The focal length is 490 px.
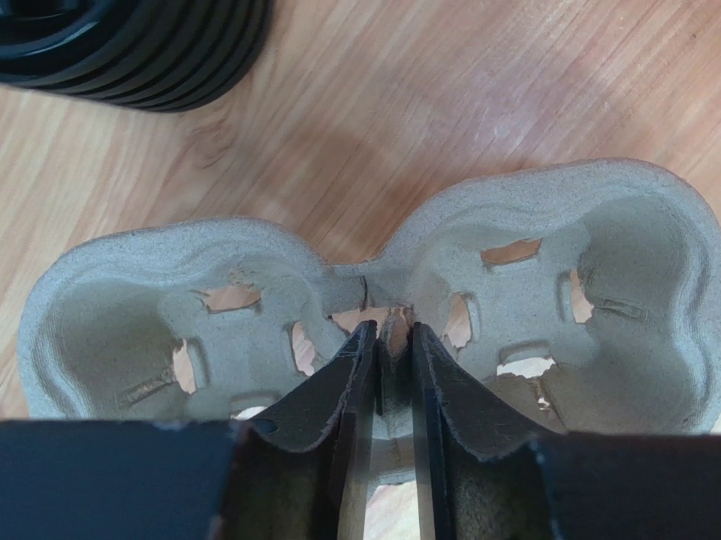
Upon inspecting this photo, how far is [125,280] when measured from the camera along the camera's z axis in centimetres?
14.5

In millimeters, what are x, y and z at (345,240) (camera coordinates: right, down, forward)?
(-6, -13, 215)

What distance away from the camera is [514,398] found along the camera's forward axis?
170 mm

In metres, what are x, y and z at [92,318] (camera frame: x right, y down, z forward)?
(-0.081, 0.015, 0.154)

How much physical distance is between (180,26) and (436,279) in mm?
105

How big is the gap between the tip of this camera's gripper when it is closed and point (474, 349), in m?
0.046

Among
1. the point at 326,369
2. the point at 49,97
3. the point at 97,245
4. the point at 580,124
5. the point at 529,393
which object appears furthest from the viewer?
the point at 49,97

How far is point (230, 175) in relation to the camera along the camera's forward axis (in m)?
0.214

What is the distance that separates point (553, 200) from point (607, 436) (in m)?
0.110

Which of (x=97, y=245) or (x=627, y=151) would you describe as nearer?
(x=97, y=245)

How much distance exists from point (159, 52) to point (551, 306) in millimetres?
149

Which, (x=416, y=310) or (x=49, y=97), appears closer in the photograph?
(x=416, y=310)

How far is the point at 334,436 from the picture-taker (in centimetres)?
6.7

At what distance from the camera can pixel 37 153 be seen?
222mm

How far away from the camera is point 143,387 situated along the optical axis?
0.175m

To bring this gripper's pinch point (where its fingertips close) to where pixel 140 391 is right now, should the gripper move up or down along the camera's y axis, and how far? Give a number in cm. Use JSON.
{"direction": "down", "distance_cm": 2.2}

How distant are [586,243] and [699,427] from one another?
0.217 feet

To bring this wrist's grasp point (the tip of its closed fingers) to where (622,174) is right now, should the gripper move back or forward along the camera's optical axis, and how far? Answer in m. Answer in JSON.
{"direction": "back", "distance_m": 0.022}

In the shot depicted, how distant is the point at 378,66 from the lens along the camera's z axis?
0.643ft

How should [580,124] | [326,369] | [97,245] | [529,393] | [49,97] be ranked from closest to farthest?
[326,369] → [97,245] → [529,393] → [580,124] → [49,97]

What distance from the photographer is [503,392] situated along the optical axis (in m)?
0.172

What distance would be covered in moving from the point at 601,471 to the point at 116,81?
159 millimetres

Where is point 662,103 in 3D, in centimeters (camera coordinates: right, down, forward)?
(12.1, -6.7, 18.6)

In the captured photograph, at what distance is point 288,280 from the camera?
160 mm

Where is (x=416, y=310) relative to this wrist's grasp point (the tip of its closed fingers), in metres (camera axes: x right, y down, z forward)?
(0.007, -0.008, 0.000)

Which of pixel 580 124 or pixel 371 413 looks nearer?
pixel 371 413

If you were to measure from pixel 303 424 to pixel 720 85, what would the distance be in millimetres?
209
